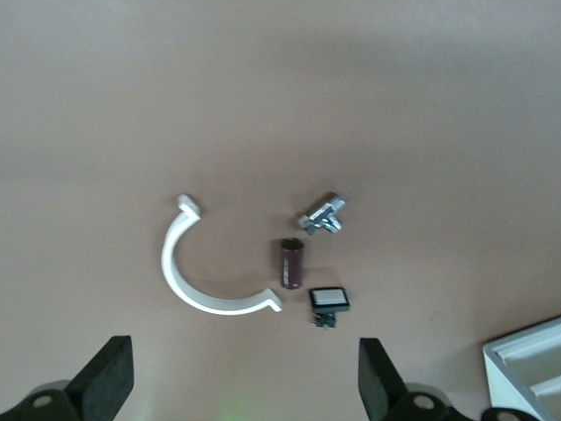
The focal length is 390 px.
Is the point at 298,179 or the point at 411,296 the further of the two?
the point at 411,296

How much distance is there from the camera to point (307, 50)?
0.40 metres

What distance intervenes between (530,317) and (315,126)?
1.568 feet

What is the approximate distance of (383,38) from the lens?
1.315 ft

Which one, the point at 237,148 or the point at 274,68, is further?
the point at 237,148

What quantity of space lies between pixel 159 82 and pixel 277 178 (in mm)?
165

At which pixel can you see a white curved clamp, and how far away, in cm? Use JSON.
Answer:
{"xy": [180, 283], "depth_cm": 48.5}

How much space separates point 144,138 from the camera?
41.3 cm

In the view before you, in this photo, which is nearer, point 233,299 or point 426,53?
point 426,53

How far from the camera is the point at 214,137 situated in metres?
0.42

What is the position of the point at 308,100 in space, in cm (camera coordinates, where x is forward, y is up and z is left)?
(41.9, 11.9, -3.0)

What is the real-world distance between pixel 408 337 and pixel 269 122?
399 mm

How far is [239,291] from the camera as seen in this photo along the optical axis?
1.697 feet

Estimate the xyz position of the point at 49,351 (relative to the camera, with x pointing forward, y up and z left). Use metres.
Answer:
(0.521, -0.197, 0.323)

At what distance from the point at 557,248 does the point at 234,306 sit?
1.529 feet

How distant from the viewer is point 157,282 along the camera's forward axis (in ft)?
1.62

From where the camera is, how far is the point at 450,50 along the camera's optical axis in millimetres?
415

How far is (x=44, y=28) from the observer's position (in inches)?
14.02
